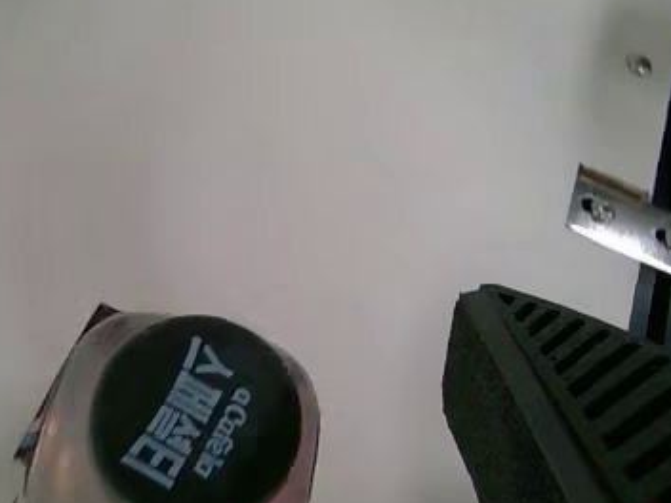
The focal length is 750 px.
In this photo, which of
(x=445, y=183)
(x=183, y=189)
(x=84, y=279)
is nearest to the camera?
(x=84, y=279)

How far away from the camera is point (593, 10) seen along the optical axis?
0.437 metres

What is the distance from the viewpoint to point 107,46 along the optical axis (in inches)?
13.53

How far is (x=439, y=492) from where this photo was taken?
309mm

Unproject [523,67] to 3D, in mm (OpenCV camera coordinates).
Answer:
(97, -97, 407)

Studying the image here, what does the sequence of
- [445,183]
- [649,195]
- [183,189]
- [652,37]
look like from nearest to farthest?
[183,189] → [445,183] → [649,195] → [652,37]

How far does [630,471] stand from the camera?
8.2 cm

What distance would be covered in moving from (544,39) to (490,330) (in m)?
0.346

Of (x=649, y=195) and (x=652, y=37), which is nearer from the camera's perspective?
(x=649, y=195)

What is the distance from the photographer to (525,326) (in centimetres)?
10.7

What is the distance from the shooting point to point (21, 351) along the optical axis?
0.282 meters

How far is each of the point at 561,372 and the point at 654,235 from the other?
31.8 cm

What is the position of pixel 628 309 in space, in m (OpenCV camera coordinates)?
(0.134, 0.027, 0.368)

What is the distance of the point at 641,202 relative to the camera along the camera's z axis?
1.294 ft

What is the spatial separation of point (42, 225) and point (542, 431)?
0.859ft

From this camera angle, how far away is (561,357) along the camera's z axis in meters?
0.100

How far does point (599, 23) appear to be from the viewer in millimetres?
434

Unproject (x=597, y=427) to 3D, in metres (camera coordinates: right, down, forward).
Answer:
(0.029, 0.019, 0.087)

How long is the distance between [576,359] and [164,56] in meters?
0.294

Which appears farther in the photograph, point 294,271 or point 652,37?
point 652,37

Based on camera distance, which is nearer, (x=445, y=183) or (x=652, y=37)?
(x=445, y=183)

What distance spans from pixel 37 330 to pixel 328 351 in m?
0.121

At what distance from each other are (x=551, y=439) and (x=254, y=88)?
0.294 meters
